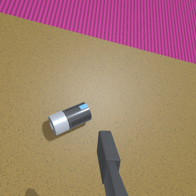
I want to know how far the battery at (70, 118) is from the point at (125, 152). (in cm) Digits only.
9.4
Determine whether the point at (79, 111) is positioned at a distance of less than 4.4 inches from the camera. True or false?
False.
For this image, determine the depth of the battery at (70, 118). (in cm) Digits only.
19.4
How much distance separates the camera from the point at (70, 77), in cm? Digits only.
24.2
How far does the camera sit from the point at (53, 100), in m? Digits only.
0.221
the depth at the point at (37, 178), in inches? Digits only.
7.2
